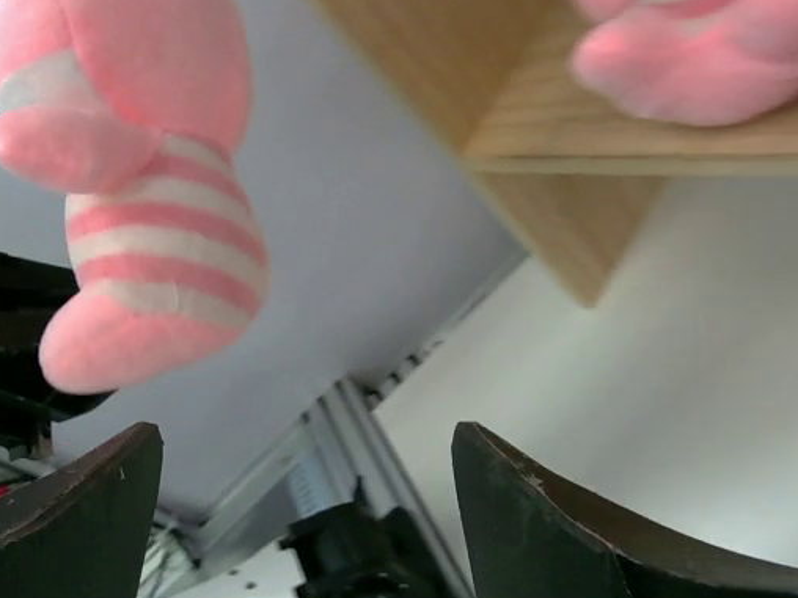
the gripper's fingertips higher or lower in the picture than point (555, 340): lower
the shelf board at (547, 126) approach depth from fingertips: 276 millimetres
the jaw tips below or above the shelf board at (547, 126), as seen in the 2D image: below
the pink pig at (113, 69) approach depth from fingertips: 110 millimetres
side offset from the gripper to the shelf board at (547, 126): 147 millimetres right
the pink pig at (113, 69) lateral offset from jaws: 61 millimetres left
